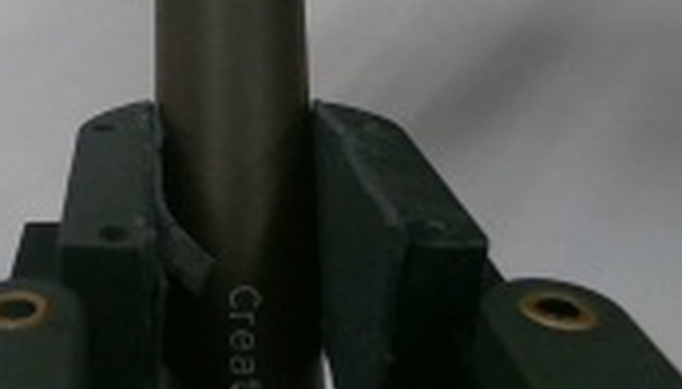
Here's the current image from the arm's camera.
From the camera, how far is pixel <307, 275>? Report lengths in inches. ~4.0 inches.
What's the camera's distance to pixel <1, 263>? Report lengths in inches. ~7.1 inches.
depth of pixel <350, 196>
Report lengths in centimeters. ~9.1 centimeters.
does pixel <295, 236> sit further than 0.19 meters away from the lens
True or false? False.
